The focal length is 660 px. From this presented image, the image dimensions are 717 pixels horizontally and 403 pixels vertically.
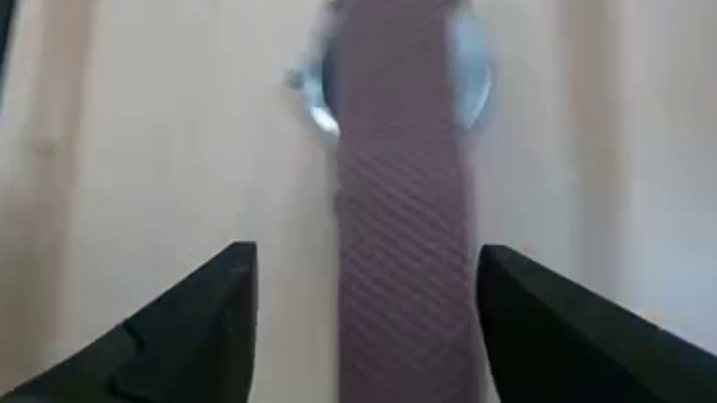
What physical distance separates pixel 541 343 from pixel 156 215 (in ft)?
0.27

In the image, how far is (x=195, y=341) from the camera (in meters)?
0.07

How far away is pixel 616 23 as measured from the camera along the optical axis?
135 millimetres

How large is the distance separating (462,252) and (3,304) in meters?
0.10

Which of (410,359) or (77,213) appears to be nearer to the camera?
(410,359)

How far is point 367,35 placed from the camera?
0.11 m

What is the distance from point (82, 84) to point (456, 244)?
92mm

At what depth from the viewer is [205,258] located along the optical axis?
13.2 cm

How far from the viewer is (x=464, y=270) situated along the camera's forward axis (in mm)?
100

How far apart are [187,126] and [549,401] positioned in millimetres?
90

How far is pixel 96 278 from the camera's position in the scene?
13.3 cm

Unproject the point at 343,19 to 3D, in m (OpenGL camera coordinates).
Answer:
(-0.003, 0.032, -0.113)

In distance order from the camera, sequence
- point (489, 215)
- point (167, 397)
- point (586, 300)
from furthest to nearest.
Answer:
point (489, 215)
point (586, 300)
point (167, 397)

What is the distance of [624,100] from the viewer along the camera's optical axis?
0.13 m

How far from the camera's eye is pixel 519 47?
135mm

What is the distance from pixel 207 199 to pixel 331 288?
0.103 ft

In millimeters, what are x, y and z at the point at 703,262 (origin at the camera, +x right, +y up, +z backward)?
(63, -11, -126)

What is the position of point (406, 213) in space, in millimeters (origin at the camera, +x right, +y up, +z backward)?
(7, -2, -103)

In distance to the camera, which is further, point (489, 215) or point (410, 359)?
point (489, 215)

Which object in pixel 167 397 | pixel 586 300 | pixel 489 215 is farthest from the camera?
pixel 489 215

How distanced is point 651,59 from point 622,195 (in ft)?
0.09

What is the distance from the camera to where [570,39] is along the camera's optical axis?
13.5 centimetres

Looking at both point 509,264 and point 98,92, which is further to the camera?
point 98,92
